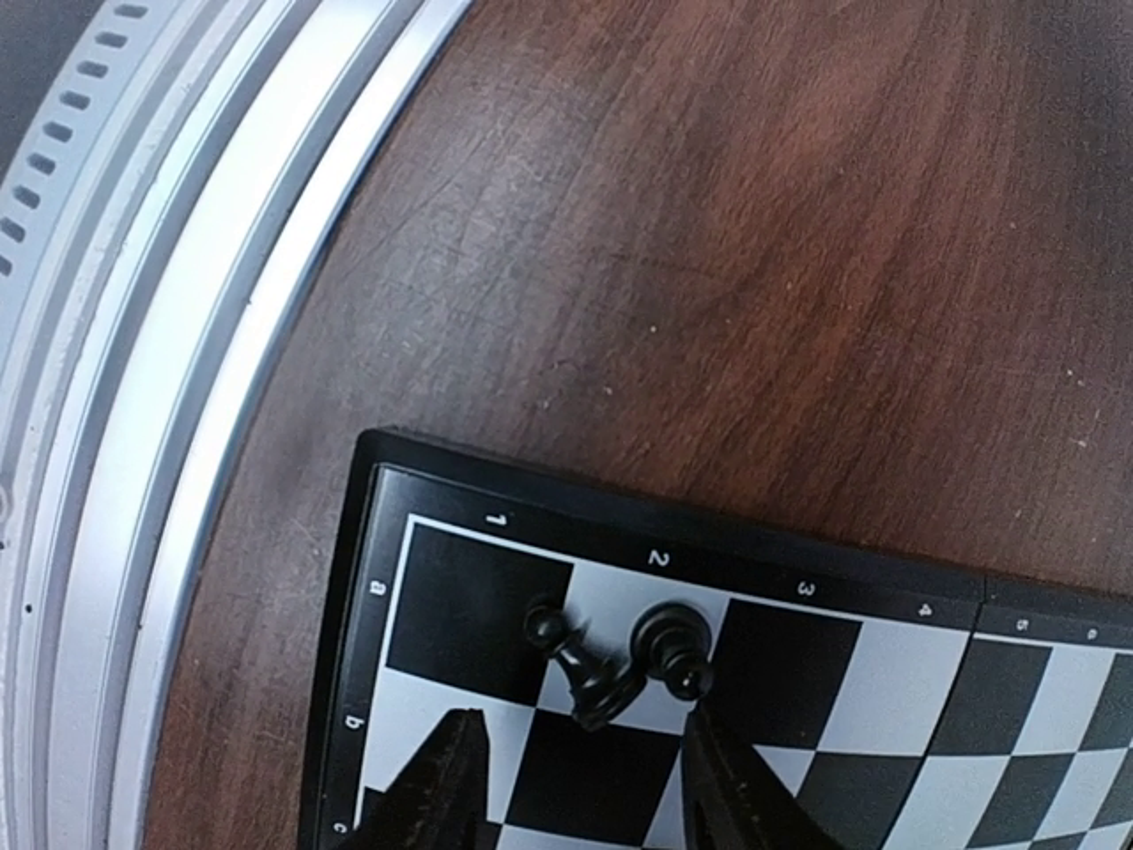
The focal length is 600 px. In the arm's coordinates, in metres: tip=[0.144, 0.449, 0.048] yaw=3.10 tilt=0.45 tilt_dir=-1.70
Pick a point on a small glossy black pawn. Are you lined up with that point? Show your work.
Small glossy black pawn: at (604, 686)
Going straight down, the gripper lands at: (582, 709)
Offset right in the image ≈ 0.005 m
Offset up in the image ≈ 0.005 m
Image right, in the arm's axes = (cos(yaw), sin(yaw)) = (cos(3.10), sin(3.10)) = (-0.999, 0.042)
Image up, in the arm's axes = (-sin(yaw), cos(yaw)) = (-0.042, -0.999)
Move = offset right × image right + offset up × image up = 0.005 × (-0.999, 0.042) + 0.005 × (-0.042, -0.999) = (-0.005, -0.005) m
New position = tip + move = (0.144, 0.449) + (-0.005, -0.005) = (0.139, 0.444) m
Length of the move = √((-0.005)² + (-0.005)²) = 0.007 m
Lined up (within 0.02 m)? 0.007 < 0.02, so yes
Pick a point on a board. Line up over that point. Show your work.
Board: at (939, 707)
Going straight down, the gripper lands at: (582, 709)
Offset right in the image ≈ 0.085 m
Offset up in the image ≈ -0.013 m
Image right, in the arm's axes = (cos(yaw), sin(yaw)) = (cos(3.10), sin(3.10)) = (-0.999, 0.042)
Image up, in the arm's axes = (-sin(yaw), cos(yaw)) = (-0.042, -0.999)
Move = offset right × image right + offset up × image up = 0.085 × (-0.999, 0.042) + (-0.013) × (-0.042, -0.999) = (-0.084, 0.017) m
New position = tip + move = (0.144, 0.449) + (-0.084, 0.017) = (0.060, 0.466) m
Length of the move = √((-0.084)² + 0.017²) = 0.086 m
Lined up before moving (within 0.02 m)? 0.086 ≥ 0.02, so no
